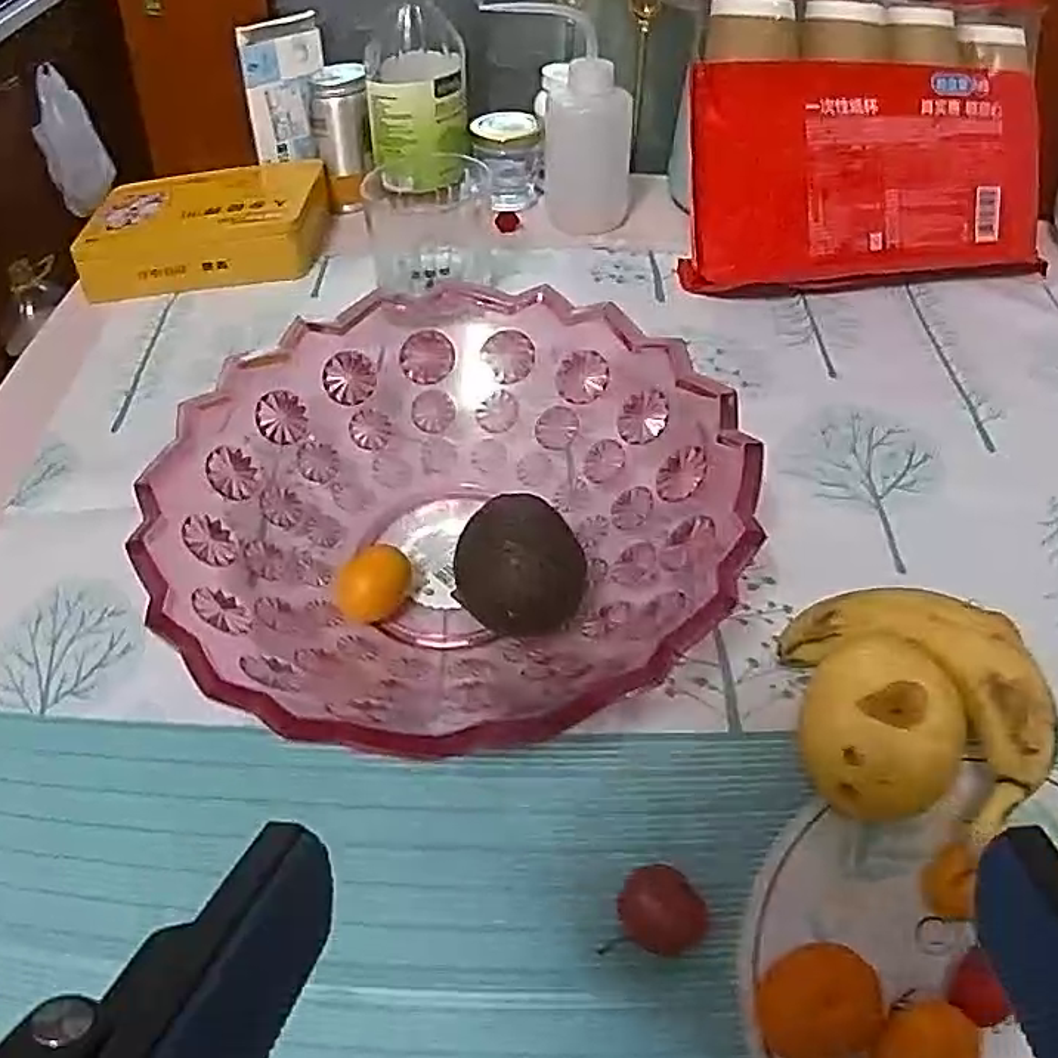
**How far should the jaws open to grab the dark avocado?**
about 0.055 meters

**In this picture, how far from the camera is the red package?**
about 0.534 meters

